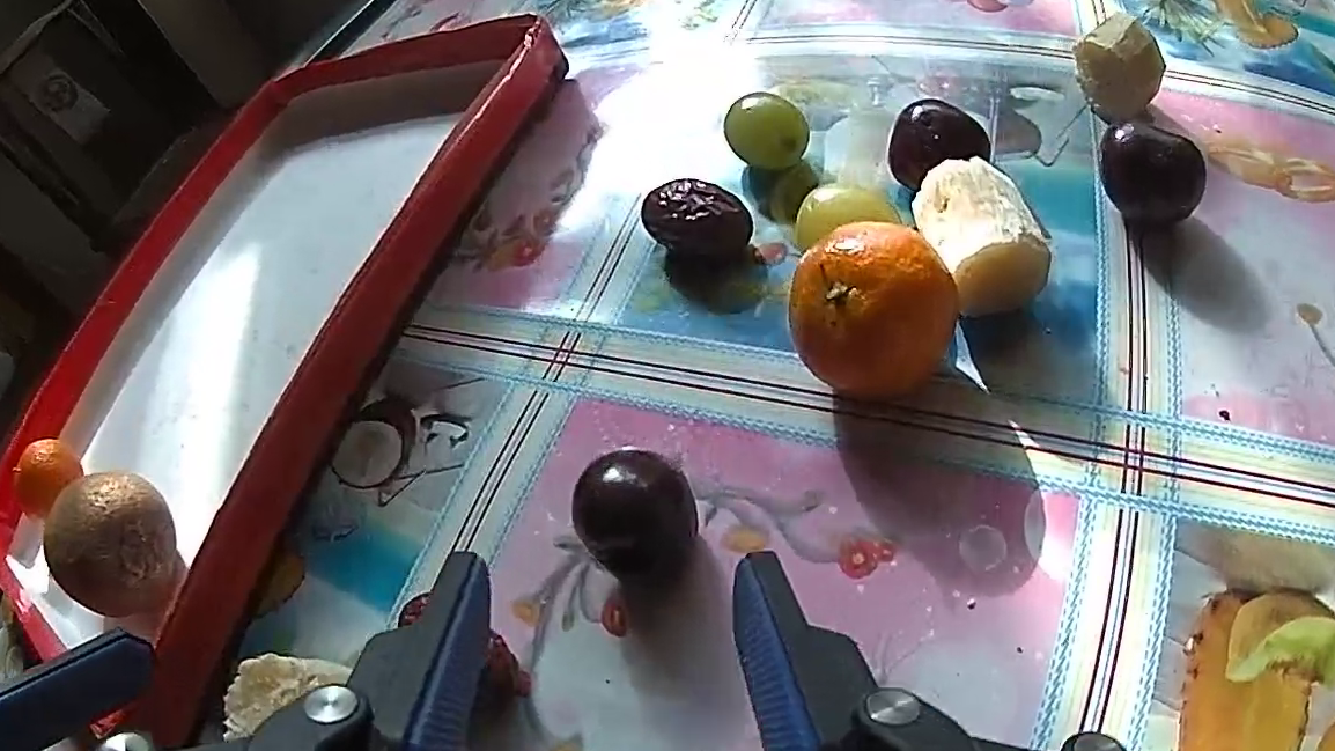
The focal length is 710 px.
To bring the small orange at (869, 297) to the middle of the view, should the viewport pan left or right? Right
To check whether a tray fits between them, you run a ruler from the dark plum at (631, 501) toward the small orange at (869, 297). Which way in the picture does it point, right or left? Right
